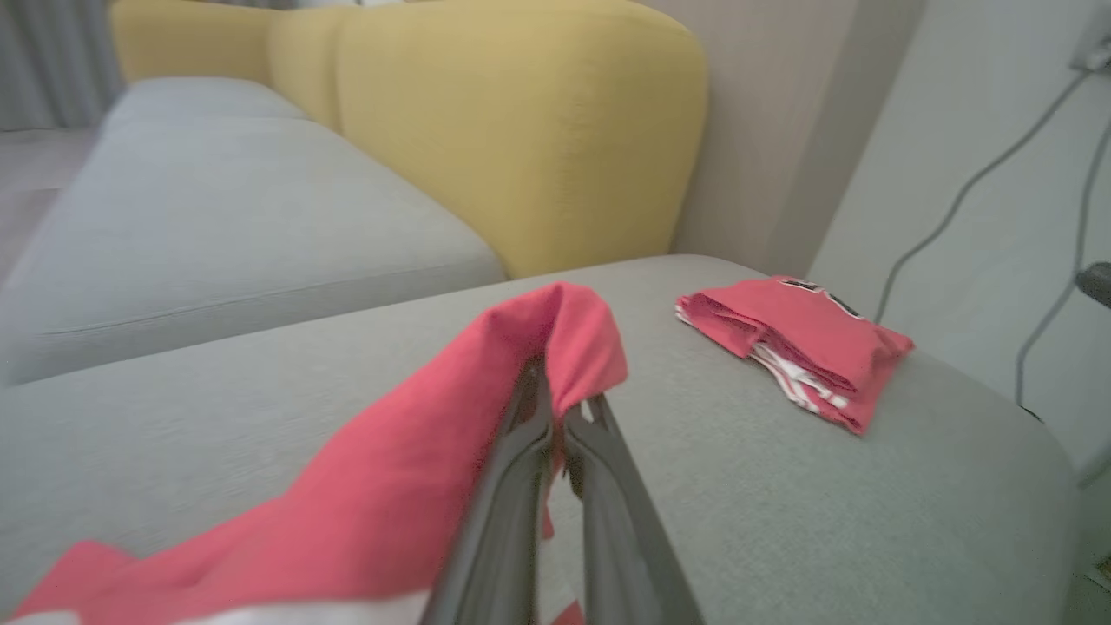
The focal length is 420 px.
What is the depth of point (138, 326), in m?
0.398
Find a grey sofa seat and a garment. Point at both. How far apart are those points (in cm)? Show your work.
Grey sofa seat: pixel (900, 526), depth ≈ 25.8 cm
Garment: pixel (777, 319), depth ≈ 37.2 cm
Difference across the image ≈ 13.6 cm
Depth difference = 37.2 − 25.8 = 11.4 cm
Distance = √(difference across the image² + depth difference²) = √(13.6² + 11.4²) = 17.7 cm
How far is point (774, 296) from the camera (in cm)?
41.7
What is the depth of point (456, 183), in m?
0.784
